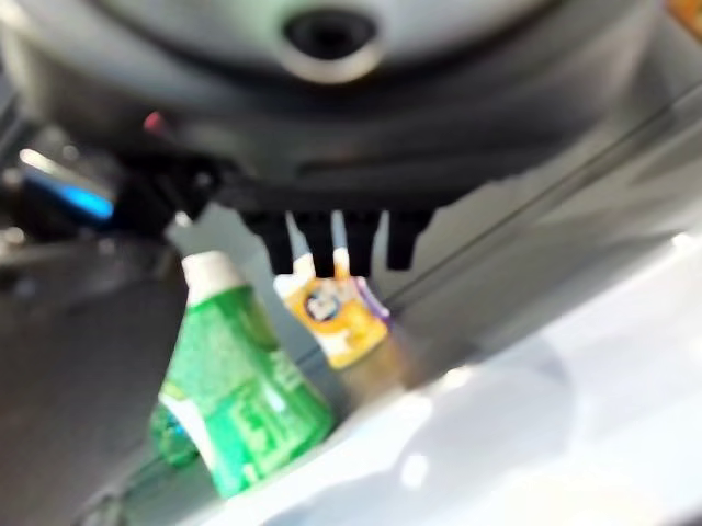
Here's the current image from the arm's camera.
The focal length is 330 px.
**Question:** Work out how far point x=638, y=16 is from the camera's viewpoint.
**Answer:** 51 millimetres

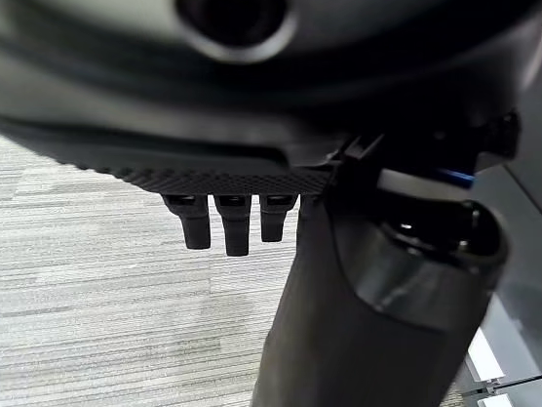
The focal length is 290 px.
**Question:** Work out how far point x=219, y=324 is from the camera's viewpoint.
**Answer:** 636 millimetres

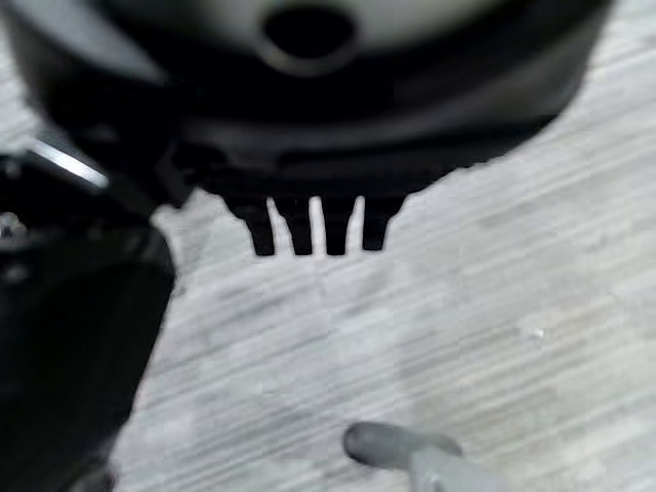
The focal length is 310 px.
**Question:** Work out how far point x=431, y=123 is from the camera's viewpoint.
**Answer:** 59 millimetres

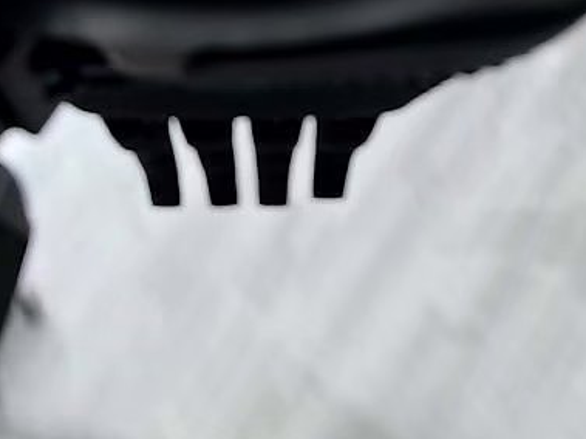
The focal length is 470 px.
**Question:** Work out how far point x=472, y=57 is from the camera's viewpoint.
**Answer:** 72 millimetres

